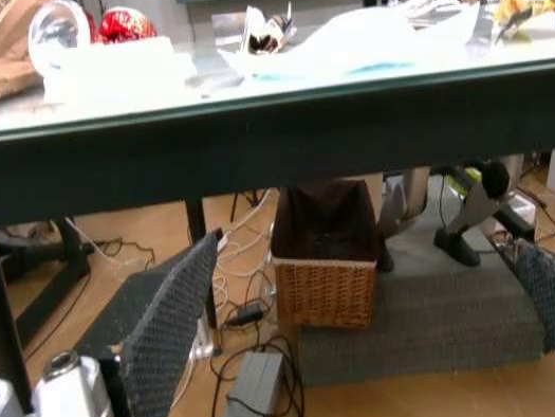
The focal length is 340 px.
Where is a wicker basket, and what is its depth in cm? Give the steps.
Location: (320, 291)
Opposite edges: (277, 290), (373, 296)
Span in the image = sqrt((373 - 277)^2 + (296 - 290)^2) = 96 px
Real span: about 29.5 cm
Distance = focal length * real span / span in the image = 340 * 29.5 / 96 = 104.5 cm
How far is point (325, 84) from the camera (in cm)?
19.6
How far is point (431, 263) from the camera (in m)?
1.326
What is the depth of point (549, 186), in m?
1.997
